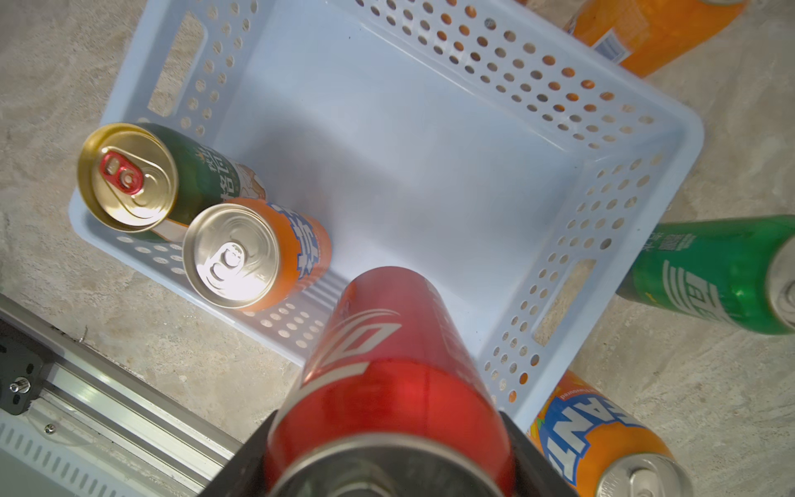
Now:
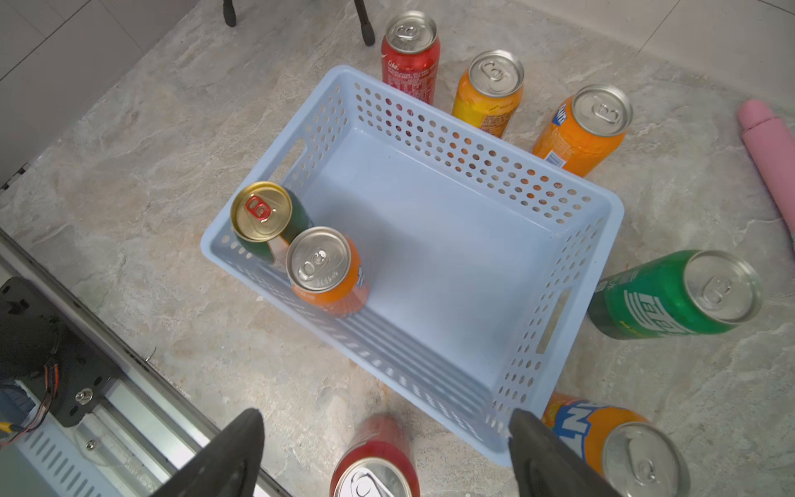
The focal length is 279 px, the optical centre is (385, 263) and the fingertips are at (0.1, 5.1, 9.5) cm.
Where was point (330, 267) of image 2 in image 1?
[250, 268]
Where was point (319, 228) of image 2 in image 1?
[225, 204]
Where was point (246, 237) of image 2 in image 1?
[118, 224]
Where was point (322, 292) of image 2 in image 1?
[246, 306]
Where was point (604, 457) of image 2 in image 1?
[600, 488]
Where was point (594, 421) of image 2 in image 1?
[594, 441]
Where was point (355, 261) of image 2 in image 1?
[290, 250]
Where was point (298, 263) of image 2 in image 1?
[203, 263]
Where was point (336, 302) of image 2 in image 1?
[275, 301]
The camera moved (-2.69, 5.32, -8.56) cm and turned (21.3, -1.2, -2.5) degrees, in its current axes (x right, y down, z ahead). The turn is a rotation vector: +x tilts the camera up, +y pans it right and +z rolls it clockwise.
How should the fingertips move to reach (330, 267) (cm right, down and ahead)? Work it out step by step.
Same point in image 1: (250, 268)
Lens distortion: small
With the camera's turn undone = (250, 268) rotated by (-21.3, 1.2, 2.5) degrees = (245, 370)
Disparity in y = 370 - 267 = 103 px
Pixels from centre = 370 - 263 = 107 px
Depth = (focal length · move down - pixels from centre · move ahead) / disparity = (279 · 5.32 - 107 · (-8.56)) / 103 = (1484.28 - (-915.92)) / 103 = 2400.2 / 103 = 23.3 cm
Right of the camera = (x - centre x) · depth / focal length = (330 - 385) · 23.3 / 279 = -4.6 cm
Down from the camera = (y - centre y) · depth / focal length = (267 - 263) · 23.3 / 279 = 0.3 cm
Offset = (right, down, depth) - fingertips = (-4.6, 0.3, 23.3) - (0.1, 5.1, 9.5) = (-4.7, -4.8, 13.8) cm
Between the fingers? no
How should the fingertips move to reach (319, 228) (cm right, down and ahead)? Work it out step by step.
Same point in image 1: (225, 204)
Lens distortion: small
With the camera's turn undone = (225, 204) rotated by (-21.3, 1.2, 2.5) degrees = (235, 302)
Disparity in x = 235 - 319 = -84 px
Pixels from centre = 235 - 385 = -150 px
Depth = (focal length · move right - pixels from centre · move ahead) / disparity = (279 · (-2.69) - (-150) · (-8.56)) / (-84) = (-750.51 - 1284) / (-84) = -2034.51 / (-84) = 24.2 cm
Right of the camera ≈ -5.7 cm
Down from the camera ≈ -2.8 cm
Offset = (right, down, depth) - fingertips = (-5.7, -2.8, 24.2) - (0.1, 5.1, 9.5) = (-5.8, -7.9, 14.7) cm
Between the fingers? no
